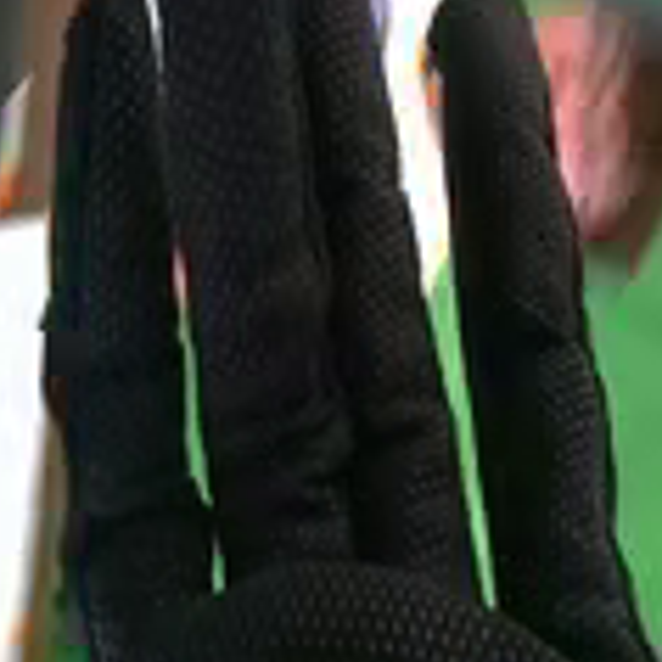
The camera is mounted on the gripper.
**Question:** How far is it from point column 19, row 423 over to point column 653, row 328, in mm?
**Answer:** 1349

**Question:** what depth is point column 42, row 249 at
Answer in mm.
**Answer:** 359

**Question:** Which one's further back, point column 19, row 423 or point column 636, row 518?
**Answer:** point column 636, row 518

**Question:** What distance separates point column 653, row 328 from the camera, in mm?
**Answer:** 1374

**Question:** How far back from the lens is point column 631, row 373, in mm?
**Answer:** 1385

